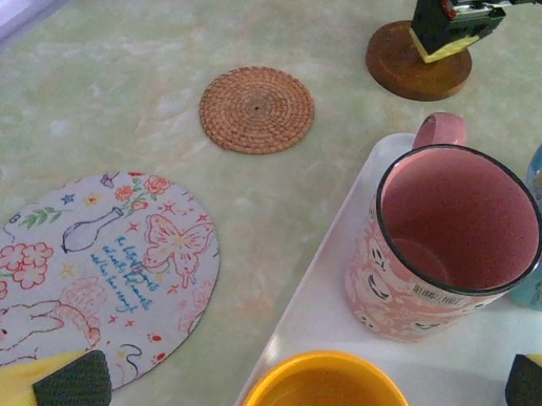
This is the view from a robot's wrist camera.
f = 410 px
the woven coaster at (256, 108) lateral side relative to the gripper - Left
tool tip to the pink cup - 22.8 centimeters
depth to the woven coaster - 38.8 centimeters
